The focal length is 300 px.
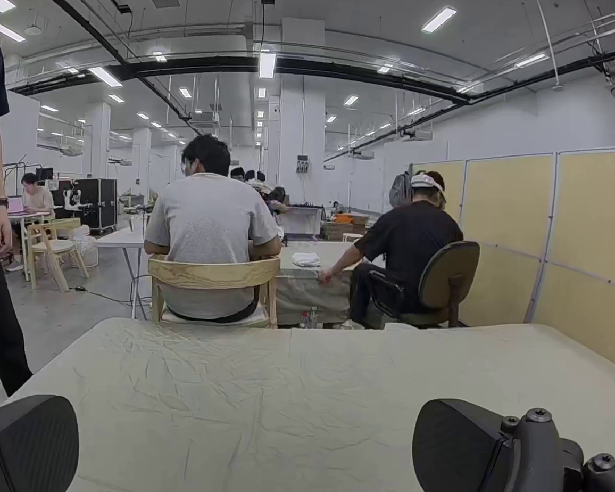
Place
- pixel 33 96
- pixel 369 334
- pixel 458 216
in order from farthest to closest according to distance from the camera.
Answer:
pixel 33 96 > pixel 458 216 > pixel 369 334

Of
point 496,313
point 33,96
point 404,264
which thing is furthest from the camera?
point 33,96

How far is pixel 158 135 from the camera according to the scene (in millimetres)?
7060

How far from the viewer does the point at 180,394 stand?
61.9 centimetres

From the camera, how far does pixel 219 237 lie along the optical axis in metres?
1.060

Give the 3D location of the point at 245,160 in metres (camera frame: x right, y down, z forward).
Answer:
(-1.535, -2.211, 7.420)

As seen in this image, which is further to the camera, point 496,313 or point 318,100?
point 318,100

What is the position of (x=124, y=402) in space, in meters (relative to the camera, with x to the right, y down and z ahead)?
(-0.401, 0.362, 0.538)

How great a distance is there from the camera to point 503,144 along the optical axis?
247.19 inches

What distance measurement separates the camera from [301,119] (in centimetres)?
634.2

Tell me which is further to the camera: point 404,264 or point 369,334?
point 404,264

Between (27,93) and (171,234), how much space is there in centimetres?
777.8

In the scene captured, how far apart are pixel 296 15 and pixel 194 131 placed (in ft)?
12.922

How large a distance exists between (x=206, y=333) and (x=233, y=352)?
16.0cm

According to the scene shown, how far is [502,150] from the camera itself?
630.1 cm

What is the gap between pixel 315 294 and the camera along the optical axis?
79.46 inches

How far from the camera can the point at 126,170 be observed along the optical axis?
684.0cm

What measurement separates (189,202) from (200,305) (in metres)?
0.399

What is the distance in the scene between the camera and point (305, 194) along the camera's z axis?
652.0cm

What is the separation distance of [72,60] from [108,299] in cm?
644.8

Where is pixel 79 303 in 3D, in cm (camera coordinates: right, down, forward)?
(-191.6, 50.2, 203.7)

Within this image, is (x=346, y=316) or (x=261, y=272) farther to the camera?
(x=346, y=316)

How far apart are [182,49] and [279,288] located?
246.27 inches
